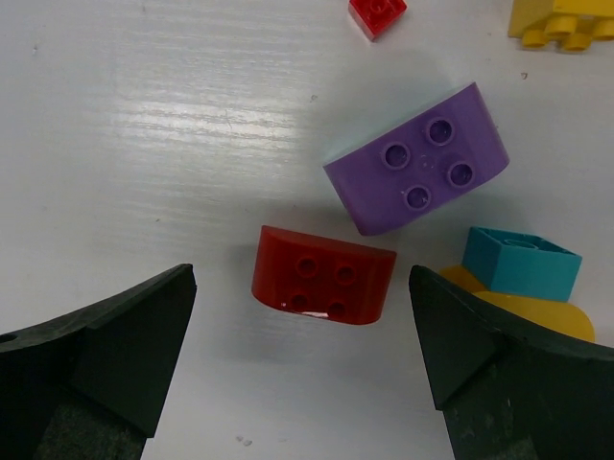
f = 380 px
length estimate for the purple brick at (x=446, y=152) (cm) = 5.9
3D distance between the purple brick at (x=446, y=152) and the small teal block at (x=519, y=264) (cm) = 5.4
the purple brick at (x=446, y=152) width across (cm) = 3.1
